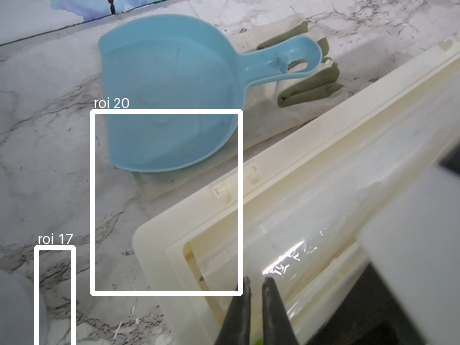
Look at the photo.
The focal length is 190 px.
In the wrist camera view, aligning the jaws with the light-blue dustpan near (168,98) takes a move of 84 millimetres to the left and 66 millimetres up.
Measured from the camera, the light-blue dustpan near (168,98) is 191 millimetres away.
